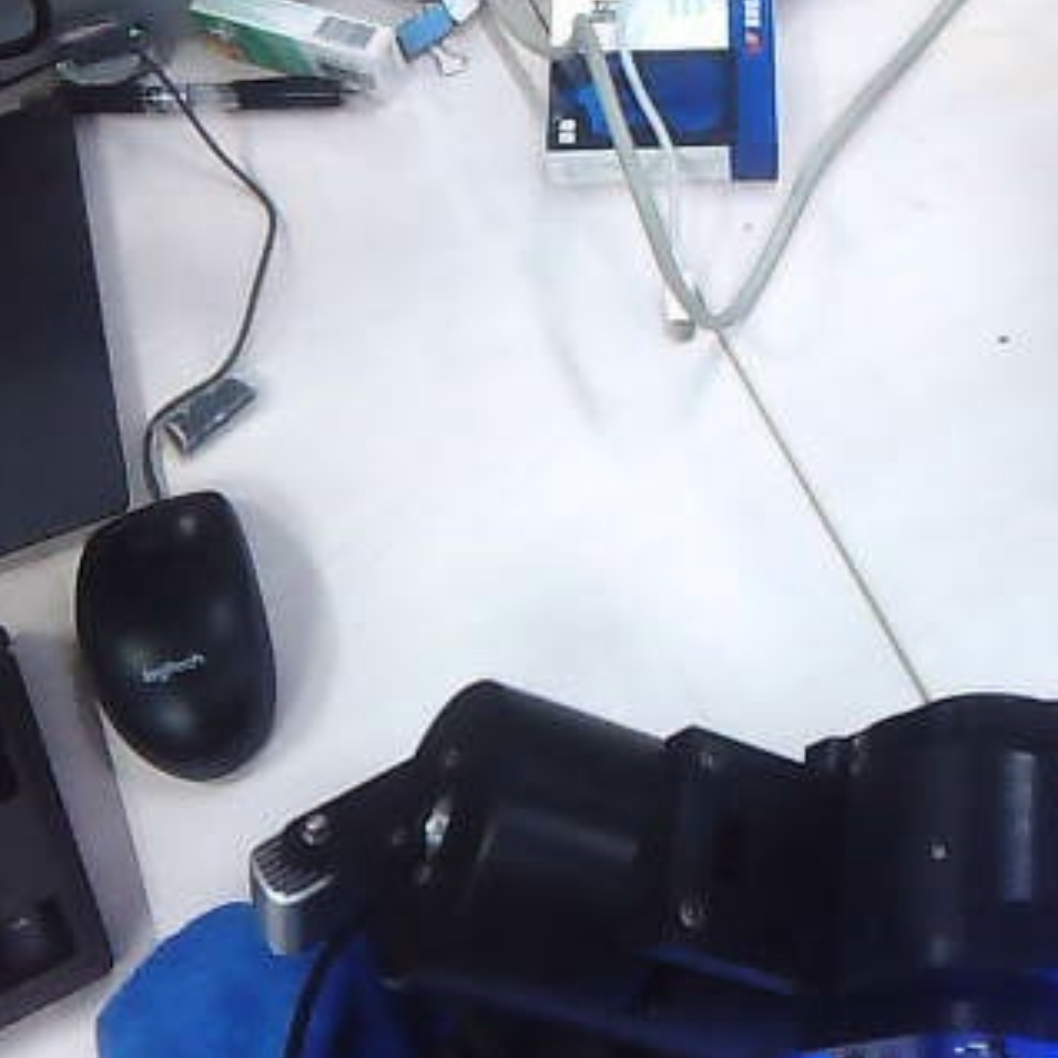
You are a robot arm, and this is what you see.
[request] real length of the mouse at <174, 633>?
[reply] I make the mouse at <174, 633> about 0.106 m.
